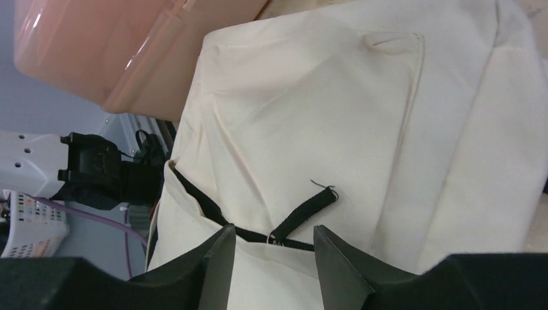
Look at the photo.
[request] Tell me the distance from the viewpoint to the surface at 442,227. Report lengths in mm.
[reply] Roughly 169 mm
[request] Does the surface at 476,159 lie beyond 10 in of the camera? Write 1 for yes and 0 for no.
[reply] 0
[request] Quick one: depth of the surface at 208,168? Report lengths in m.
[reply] Roughly 0.265 m
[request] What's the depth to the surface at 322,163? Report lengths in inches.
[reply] Roughly 7.6 in
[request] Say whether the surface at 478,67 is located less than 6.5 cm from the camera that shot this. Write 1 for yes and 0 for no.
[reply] 0
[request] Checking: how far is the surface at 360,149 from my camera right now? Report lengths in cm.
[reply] Roughly 18.2 cm
